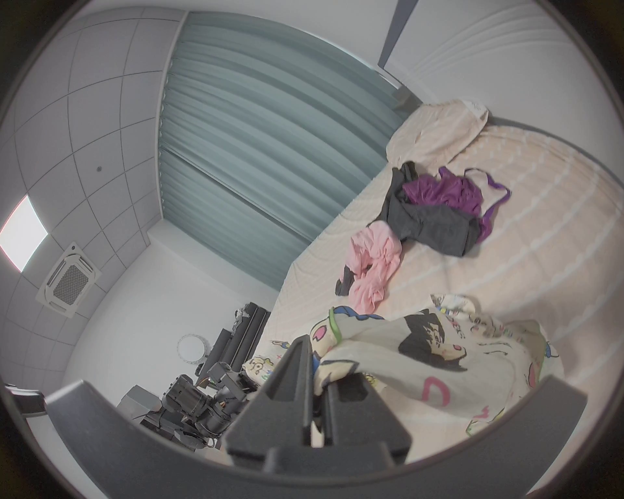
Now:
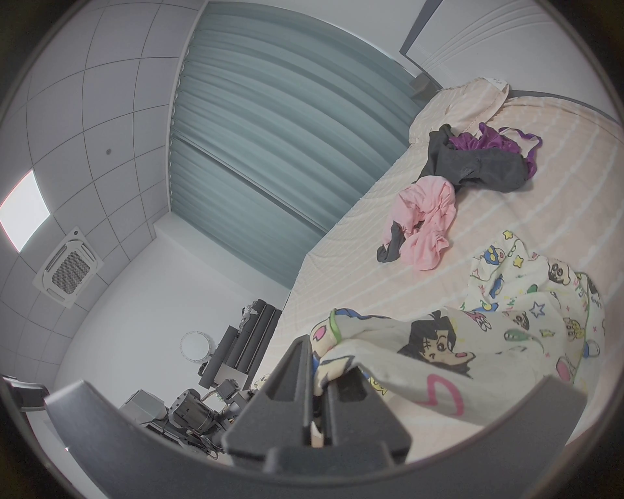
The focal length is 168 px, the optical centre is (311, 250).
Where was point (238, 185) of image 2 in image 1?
[226, 196]
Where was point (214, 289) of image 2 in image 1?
[208, 294]
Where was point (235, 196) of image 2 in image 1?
[223, 206]
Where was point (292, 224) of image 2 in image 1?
[279, 234]
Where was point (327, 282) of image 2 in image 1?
[301, 300]
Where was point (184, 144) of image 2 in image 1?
[173, 156]
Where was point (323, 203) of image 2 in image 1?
[307, 215]
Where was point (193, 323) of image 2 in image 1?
[189, 326]
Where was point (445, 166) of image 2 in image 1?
[393, 217]
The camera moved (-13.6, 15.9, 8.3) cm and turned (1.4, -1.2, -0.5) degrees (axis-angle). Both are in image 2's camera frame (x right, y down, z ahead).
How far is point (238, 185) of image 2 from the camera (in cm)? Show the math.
Same point in image 1: (226, 196)
Lens distortion: too large to triangulate
Estimated depth ≈ 189.1 cm
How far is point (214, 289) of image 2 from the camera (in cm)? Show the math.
Same point in image 1: (208, 294)
Lens distortion: too large to triangulate
Estimated depth ≈ 272.0 cm
